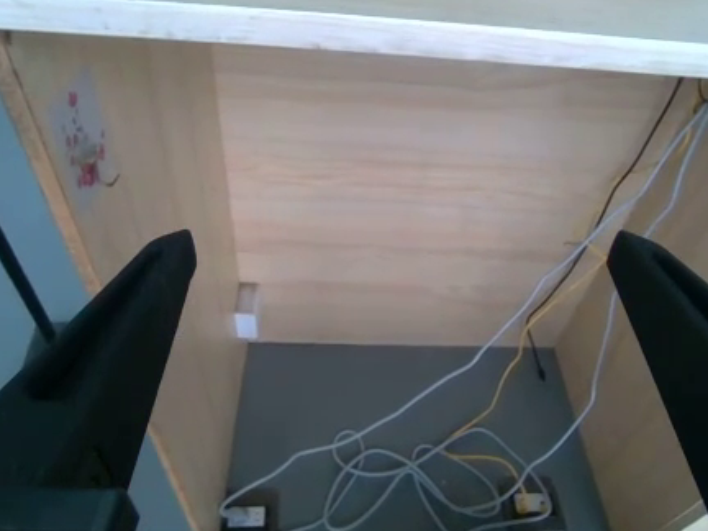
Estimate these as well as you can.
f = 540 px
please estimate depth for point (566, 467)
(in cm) Approx. 112.3 cm
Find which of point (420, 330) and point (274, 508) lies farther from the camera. Point (420, 330)
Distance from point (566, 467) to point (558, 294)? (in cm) Approx. 35.8 cm
